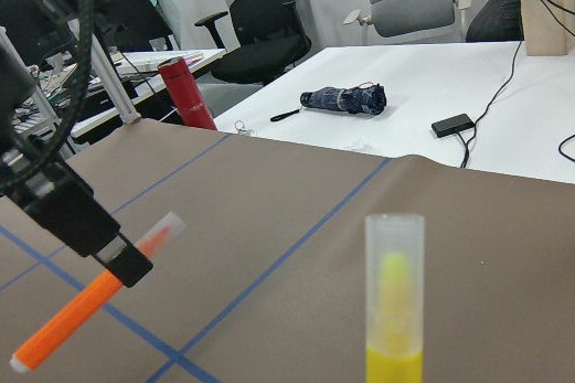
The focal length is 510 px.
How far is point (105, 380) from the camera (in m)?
0.54
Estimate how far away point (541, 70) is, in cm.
110.3
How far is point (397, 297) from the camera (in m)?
0.14
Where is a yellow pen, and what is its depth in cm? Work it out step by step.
Position in the image: (396, 234)
Endpoints: (366, 333), (422, 333)
Size in pixels = 422 - 366 = 56 px
Physical size ≈ 1.5 cm
Depth = focal length · physical size / size in pixels = 510 · 1.5 / 56 = 13.7 cm
